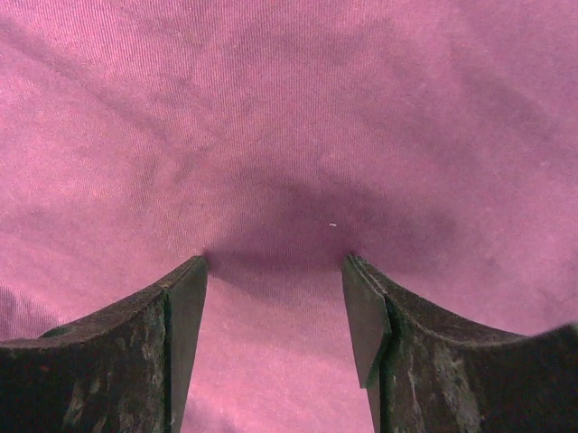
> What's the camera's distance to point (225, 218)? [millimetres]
about 143 mm
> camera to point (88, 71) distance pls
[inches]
about 4.6 in
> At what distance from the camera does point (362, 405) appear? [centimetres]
about 20.3 cm
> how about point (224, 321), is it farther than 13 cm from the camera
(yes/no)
yes
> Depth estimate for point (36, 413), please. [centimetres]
about 5.2 cm
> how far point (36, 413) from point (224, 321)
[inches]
about 4.9 in
